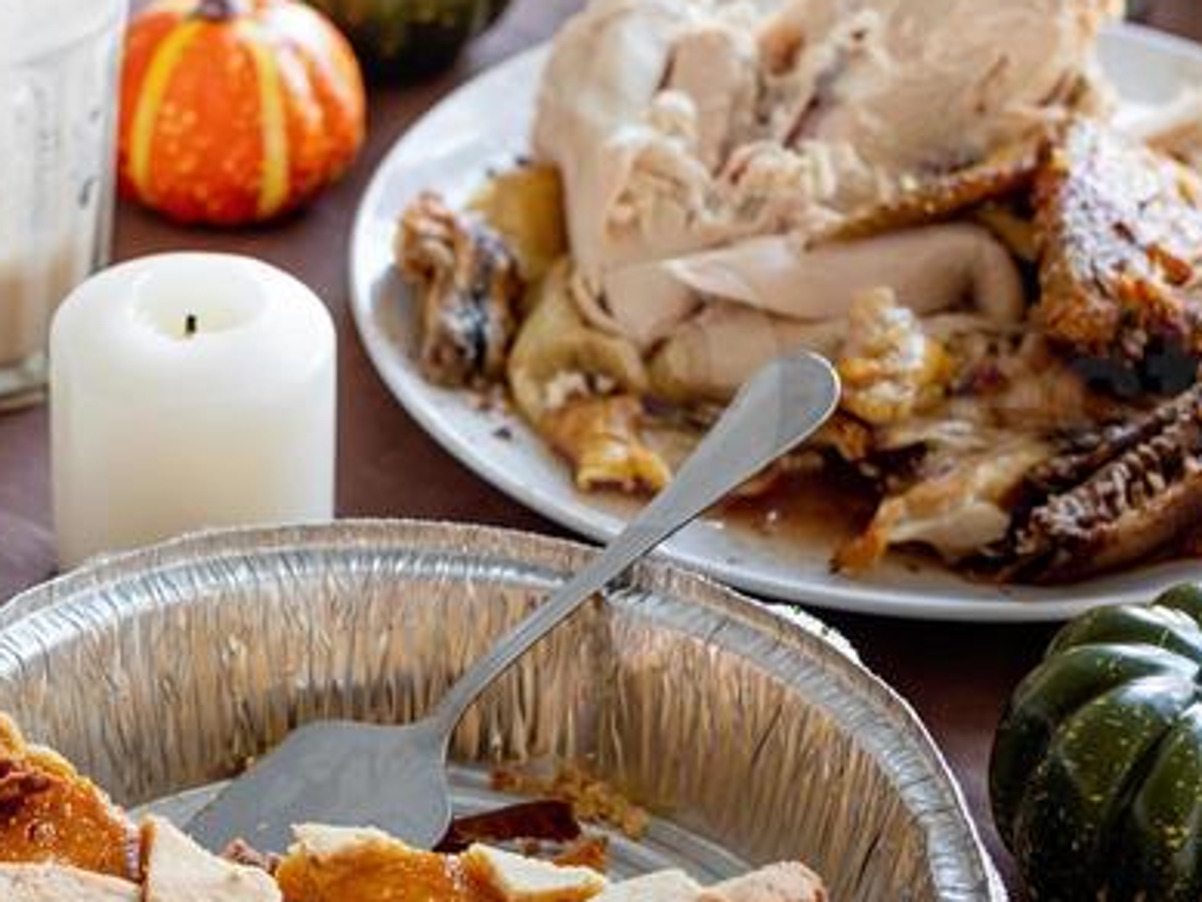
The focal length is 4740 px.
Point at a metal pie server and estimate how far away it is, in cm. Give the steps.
Pixel: (418, 752)
Edge pixels: (202, 844), (832, 375)
Size in the image = sqrt((832 - 202)^2 + (844 - 375)^2) = 785 px
Physical size: about 15.5 cm
Distance = focal length * physical size / size in the image = 4740 * 15.5 / 785 = 93.6 cm
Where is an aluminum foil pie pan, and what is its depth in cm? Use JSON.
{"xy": [591, 708], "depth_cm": 94.9}
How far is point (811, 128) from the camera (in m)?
1.066
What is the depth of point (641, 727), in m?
0.945
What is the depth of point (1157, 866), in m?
0.891
